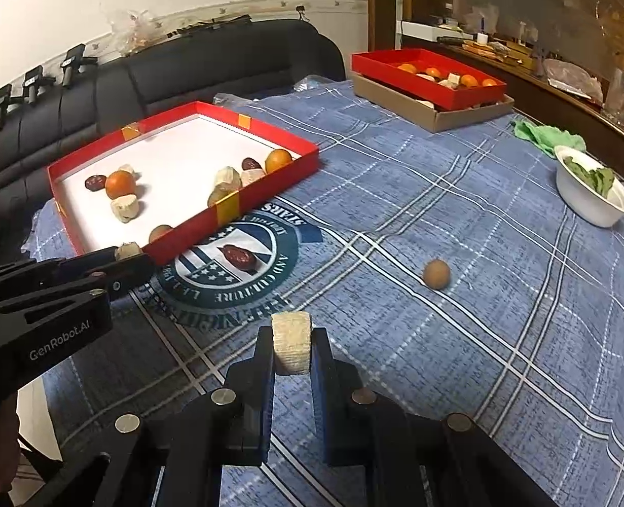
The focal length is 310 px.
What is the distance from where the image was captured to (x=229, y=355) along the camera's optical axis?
0.617 ft

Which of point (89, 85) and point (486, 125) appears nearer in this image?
point (486, 125)

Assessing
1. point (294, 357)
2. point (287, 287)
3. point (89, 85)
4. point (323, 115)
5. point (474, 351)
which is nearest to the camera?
point (294, 357)

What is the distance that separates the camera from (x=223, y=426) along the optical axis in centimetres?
6.7

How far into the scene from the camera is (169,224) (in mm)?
248

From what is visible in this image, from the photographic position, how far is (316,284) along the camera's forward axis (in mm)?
231

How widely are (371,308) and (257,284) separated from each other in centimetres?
8.5

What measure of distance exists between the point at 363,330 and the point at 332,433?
13.9 cm

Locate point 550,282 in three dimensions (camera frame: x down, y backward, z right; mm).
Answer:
(24, -223, 219)

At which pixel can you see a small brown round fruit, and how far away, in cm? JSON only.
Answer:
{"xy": [437, 273], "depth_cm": 21.6}

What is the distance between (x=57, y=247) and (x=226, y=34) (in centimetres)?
119.2

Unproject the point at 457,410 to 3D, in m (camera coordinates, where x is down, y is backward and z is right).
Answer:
(0.095, -0.159, 0.091)

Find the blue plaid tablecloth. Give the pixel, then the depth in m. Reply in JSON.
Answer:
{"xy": [472, 338], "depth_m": 0.194}

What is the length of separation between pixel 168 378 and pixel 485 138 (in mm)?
531

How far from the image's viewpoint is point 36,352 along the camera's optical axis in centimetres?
7.6

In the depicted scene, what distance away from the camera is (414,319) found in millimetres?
207

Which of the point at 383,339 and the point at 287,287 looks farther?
the point at 287,287

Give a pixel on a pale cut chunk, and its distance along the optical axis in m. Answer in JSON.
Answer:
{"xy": [292, 349], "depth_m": 0.106}

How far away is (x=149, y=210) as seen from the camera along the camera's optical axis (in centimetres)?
28.3

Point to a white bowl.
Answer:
[593,206]

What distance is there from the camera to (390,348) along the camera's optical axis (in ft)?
0.63
